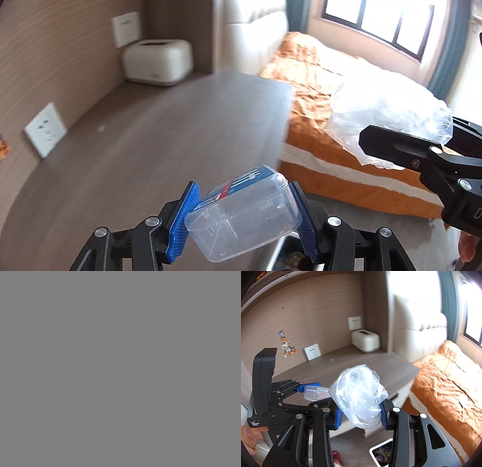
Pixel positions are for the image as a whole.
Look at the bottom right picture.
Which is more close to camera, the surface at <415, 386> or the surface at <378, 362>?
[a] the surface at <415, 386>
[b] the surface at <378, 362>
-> b
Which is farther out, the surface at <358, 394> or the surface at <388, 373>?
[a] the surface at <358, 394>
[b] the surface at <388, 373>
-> b
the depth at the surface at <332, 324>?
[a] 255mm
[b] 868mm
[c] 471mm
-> c
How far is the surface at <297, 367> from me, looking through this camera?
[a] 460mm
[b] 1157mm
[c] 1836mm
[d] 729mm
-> a
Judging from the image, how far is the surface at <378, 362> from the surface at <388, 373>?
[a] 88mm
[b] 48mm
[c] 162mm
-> a
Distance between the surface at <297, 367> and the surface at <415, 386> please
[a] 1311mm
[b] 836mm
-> b
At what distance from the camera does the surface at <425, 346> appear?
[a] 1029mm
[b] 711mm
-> b
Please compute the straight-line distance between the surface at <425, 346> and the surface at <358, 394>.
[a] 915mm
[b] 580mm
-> a
